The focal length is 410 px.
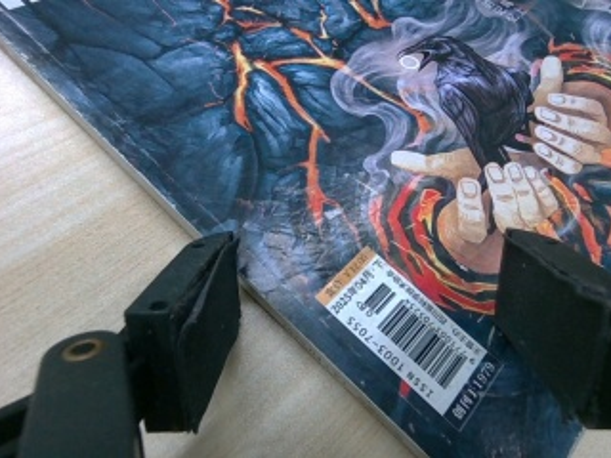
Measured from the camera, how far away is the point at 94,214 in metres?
0.120

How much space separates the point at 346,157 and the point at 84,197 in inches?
2.98

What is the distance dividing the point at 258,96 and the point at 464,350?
0.296 feet

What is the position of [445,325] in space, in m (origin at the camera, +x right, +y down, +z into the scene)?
(0.032, 0.022, 0.091)

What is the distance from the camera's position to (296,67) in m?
0.135

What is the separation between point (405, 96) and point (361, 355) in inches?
3.33

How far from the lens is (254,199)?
0.338 feet

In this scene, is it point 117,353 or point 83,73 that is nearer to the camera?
point 117,353

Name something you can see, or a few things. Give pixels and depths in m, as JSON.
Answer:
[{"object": "magazine", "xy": [428, 331], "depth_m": 0.090}]

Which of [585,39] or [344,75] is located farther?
[585,39]

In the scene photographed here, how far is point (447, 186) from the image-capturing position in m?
0.110

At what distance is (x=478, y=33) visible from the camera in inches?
6.17

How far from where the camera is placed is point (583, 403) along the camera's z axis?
64 mm

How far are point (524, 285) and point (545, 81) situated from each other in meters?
0.102

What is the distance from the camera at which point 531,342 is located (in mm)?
78

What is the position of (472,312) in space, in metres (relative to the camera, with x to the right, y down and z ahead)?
(0.039, 0.019, 0.093)

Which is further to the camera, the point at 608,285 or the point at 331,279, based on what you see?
the point at 331,279

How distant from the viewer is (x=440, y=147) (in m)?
0.119
